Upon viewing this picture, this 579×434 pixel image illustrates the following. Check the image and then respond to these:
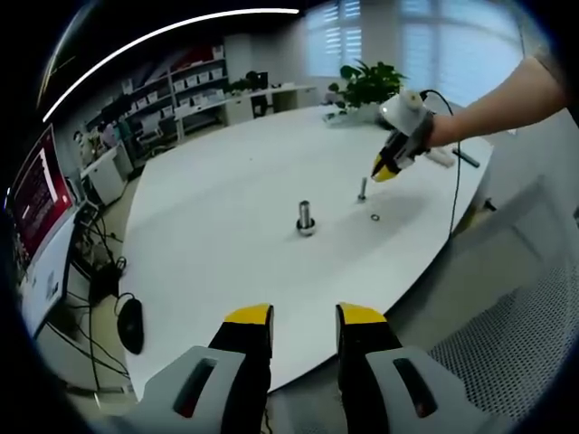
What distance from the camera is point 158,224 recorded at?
41.8 cm

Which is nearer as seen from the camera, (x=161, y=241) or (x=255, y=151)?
(x=161, y=241)

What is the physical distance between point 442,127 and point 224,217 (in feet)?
1.580

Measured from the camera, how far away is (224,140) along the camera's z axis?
0.826 metres

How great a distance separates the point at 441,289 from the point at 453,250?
0.109 m

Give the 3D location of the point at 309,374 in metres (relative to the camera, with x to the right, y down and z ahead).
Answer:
(0.011, 0.205, 0.193)

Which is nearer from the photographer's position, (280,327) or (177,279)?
(280,327)

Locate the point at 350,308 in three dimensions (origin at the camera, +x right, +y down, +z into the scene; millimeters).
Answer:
(27, 48, 94)

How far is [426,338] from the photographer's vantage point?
199 millimetres

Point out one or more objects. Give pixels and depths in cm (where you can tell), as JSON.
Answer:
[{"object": "ceiling light strip", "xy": [165, 29]}, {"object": "loose washer", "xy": [374, 217], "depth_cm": 38.8}, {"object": "red screen", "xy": [37, 194]}, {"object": "potted plant", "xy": [369, 86], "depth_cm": 71.7}, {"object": "small stud", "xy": [362, 192], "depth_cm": 42.0}]

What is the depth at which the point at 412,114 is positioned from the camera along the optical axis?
0.224 metres

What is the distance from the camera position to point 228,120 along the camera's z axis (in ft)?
8.295

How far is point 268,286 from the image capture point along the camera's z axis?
0.965ft

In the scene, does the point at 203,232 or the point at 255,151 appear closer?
the point at 203,232

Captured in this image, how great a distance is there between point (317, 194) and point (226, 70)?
202.63 inches

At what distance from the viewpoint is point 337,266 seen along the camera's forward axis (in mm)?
313

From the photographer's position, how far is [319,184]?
1.591 ft

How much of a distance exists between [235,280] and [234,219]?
156 millimetres
